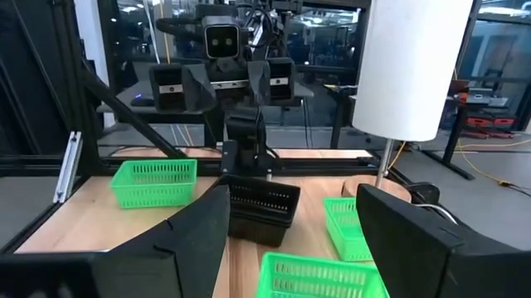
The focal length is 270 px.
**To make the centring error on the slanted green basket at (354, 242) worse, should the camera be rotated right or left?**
left

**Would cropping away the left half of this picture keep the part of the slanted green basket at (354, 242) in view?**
yes

